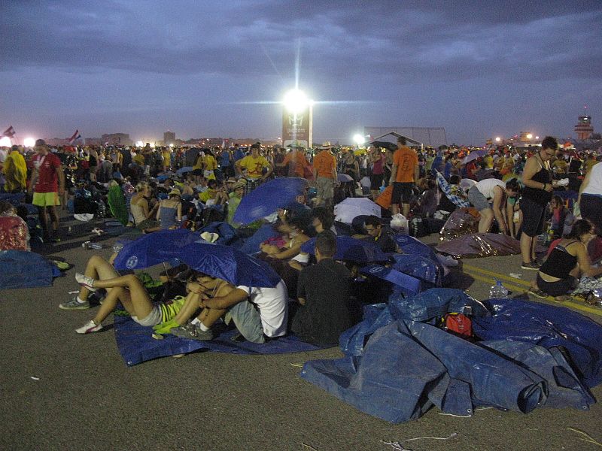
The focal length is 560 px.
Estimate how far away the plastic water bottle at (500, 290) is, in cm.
655.7
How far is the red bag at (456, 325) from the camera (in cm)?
460.2
